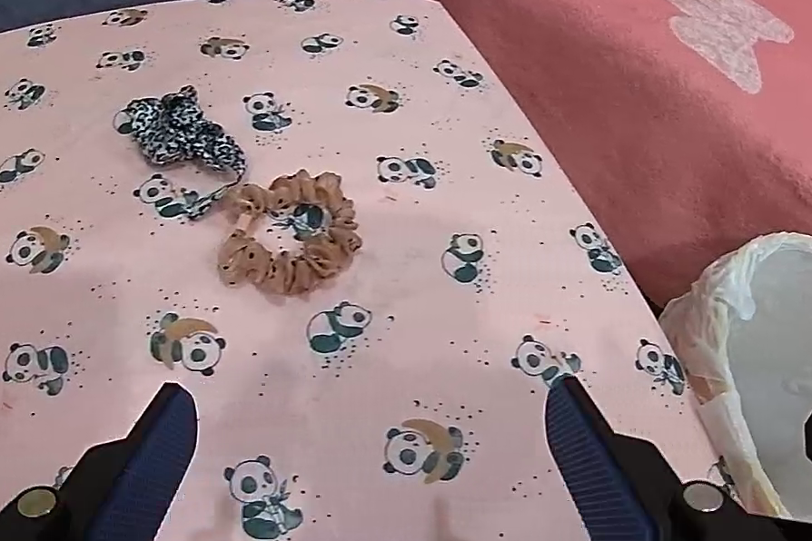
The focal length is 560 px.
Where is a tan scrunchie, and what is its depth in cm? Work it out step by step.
Position in the image: (286, 272)
Edges: (218, 253), (354, 219)
Apparent size = √((354 - 218)² + (253 - 219)²) = 140 px
Actual size ≈ 7.0 cm
Depth = focal length × actual size / apparent size = 560 × 7.0 / 140 = 28.0 cm
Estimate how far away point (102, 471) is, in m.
0.080
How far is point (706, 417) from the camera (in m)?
0.243
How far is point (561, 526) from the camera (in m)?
0.211
